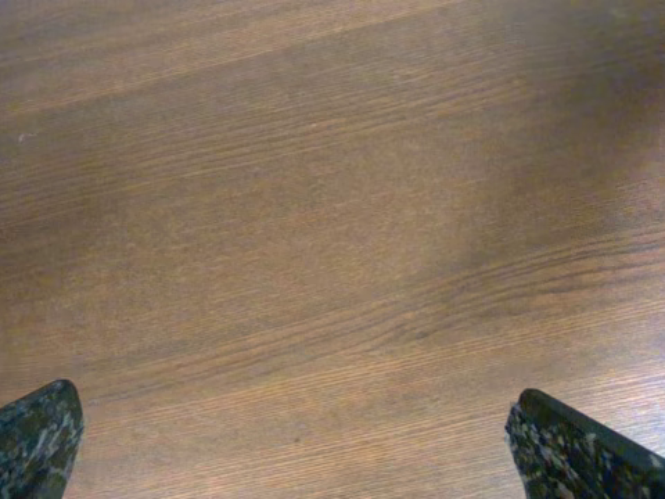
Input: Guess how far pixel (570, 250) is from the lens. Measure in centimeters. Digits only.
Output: 35.1
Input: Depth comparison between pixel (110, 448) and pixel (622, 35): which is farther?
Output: pixel (622, 35)
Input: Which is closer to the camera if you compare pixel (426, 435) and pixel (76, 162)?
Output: pixel (426, 435)
